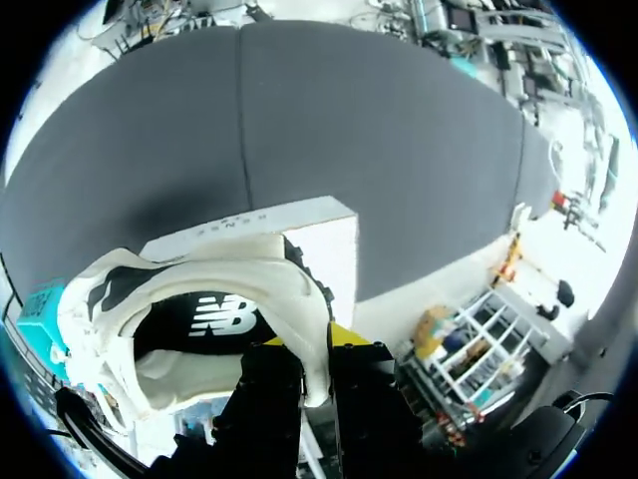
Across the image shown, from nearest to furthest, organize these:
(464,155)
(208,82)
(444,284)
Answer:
1. (208,82)
2. (464,155)
3. (444,284)

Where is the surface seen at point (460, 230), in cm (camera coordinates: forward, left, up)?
(61.5, -48.7, 5.2)

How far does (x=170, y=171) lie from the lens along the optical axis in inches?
10.64

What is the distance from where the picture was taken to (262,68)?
24.2 centimetres

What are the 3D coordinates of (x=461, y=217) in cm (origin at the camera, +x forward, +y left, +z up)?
(58.4, -47.0, 9.3)

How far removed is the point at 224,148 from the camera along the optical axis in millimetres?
290

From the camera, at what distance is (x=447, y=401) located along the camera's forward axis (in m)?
1.78

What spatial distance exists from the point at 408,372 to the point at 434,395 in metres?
0.66

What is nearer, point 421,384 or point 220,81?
point 220,81

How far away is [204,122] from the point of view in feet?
0.84

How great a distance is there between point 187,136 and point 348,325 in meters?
0.49

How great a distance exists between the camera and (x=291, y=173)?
1.151 ft

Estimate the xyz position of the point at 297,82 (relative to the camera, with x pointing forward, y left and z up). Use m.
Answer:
(0.273, 0.037, 0.270)

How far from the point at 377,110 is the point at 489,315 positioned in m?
4.54

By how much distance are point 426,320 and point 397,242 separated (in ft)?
8.10

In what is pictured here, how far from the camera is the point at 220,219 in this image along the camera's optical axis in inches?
13.49

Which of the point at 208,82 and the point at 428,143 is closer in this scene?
the point at 208,82

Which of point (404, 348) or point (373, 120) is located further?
point (404, 348)

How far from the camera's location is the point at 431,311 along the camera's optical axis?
2401 millimetres

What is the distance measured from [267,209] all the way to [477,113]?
0.67m

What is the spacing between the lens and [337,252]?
33.7cm

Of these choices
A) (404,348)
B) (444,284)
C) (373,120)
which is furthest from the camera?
(404,348)

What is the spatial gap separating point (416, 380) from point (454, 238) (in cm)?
305.4
